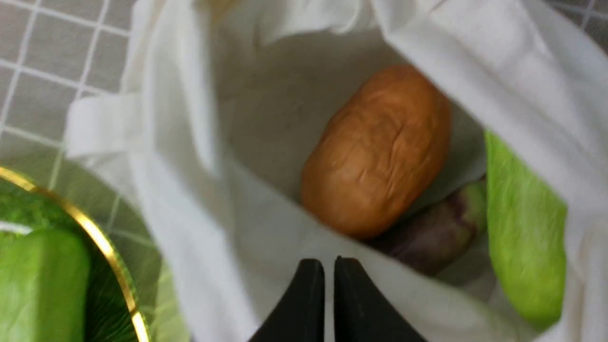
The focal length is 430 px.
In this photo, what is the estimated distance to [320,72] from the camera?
0.258 m

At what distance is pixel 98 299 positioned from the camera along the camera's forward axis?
0.268 metres

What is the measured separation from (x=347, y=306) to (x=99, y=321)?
0.234 meters

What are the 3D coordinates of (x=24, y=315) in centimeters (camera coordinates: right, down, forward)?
(-15.7, 7.4, 23.4)

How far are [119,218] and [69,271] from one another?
47 millimetres

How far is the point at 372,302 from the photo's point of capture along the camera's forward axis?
3.50 inches

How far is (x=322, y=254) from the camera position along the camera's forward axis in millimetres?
192

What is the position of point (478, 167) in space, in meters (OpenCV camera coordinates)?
(0.095, -0.006, 0.249)

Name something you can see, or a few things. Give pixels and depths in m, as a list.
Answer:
- purple eggplant (432, 233): 0.222 m
- potato (375, 151): 0.207 m

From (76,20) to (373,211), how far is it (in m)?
0.251

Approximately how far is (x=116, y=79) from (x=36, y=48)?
0.225ft

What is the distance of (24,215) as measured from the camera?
27.9 cm

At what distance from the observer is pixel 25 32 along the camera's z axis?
1.020ft

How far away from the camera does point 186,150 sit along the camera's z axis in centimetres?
17.8

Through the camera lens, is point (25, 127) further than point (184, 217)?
Yes

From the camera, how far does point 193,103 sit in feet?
0.557

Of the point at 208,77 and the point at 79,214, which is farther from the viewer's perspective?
the point at 79,214
